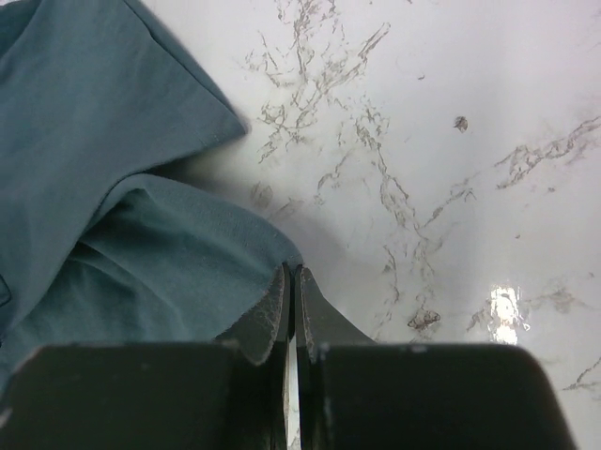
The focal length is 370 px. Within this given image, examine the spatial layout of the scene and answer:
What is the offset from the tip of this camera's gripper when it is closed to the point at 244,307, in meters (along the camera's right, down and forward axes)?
(-0.024, 0.018, 0.024)

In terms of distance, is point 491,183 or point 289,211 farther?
point 289,211

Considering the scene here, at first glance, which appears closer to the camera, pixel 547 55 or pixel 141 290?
pixel 547 55

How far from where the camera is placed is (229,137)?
0.192 metres

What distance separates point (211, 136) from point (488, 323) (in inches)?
6.15

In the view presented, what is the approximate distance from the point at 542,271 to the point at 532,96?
68 millimetres

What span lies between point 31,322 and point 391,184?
238 millimetres

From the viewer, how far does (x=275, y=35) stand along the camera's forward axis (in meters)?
0.187

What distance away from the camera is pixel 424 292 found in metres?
0.152

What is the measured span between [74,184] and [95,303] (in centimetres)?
7.0

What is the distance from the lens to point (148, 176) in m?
0.177

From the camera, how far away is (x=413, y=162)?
0.157m

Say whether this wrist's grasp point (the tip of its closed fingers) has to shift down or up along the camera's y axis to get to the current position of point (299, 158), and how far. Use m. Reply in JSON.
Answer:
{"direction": "up", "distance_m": 0.053}

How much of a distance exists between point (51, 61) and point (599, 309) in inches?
13.07

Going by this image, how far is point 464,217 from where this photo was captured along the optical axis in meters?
0.148

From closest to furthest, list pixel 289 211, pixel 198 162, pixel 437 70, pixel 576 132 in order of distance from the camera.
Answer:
pixel 576 132 < pixel 437 70 < pixel 289 211 < pixel 198 162

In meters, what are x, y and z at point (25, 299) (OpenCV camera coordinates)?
(-0.171, 0.046, 0.227)

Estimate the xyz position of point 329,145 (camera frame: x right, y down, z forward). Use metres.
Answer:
(0.014, -0.038, 0.173)

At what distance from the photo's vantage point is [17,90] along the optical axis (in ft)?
0.836

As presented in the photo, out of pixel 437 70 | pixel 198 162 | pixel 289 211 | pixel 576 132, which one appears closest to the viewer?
pixel 576 132

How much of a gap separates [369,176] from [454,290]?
60 millimetres

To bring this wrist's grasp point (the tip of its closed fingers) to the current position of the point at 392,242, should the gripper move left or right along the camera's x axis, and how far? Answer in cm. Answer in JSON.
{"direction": "right", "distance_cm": 4.2}

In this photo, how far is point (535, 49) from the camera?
14.1 centimetres

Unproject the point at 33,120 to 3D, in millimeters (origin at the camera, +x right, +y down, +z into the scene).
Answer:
(-181, -72, 247)

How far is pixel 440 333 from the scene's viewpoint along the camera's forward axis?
0.149 metres

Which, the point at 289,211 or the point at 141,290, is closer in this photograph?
the point at 289,211

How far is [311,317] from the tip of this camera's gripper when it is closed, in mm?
56
